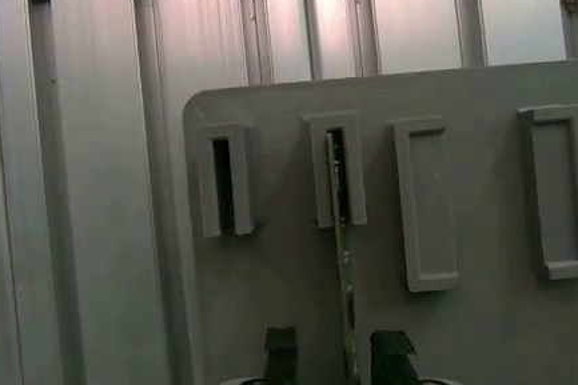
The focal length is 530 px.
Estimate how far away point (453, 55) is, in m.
0.195
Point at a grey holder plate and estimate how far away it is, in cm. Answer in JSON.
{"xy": [509, 244], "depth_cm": 18.7}
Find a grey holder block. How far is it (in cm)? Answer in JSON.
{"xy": [553, 131], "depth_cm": 17.9}
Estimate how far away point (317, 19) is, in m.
0.196
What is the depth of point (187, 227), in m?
0.194
